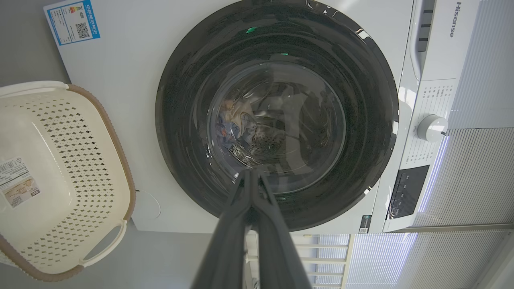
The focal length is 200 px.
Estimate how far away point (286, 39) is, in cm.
31.5
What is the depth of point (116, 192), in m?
0.414
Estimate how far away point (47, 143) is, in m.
0.364
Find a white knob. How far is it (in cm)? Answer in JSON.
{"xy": [432, 128], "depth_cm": 35.2}
